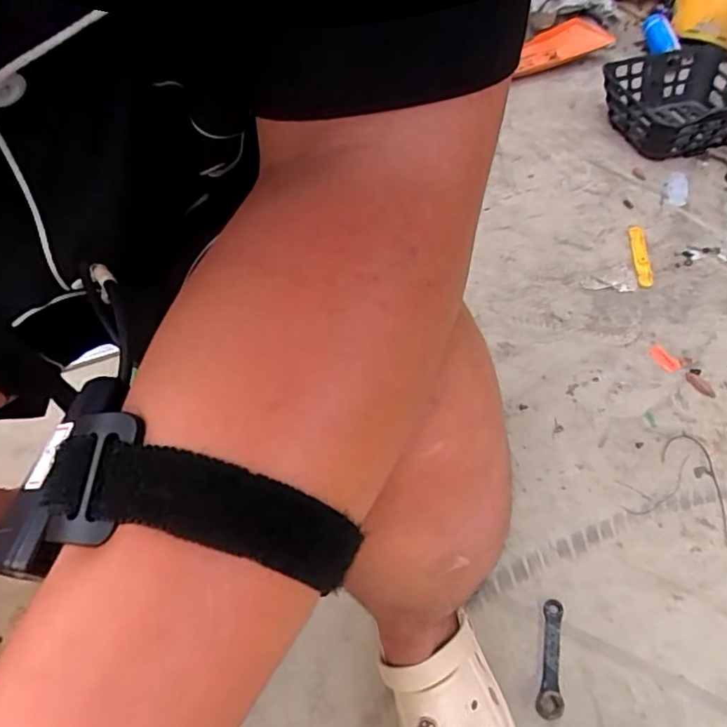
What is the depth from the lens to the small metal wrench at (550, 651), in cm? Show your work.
Edges: (549, 599), (549, 720)
Actual size across the view ≈ 14.2 cm
Size in pixels = 720 − 599 = 121 px
Focal length ≈ 560 px
Distance from the camera = focal length × actual size / size in pixels = 560 × 14.2 / 121 = 65.7 cm
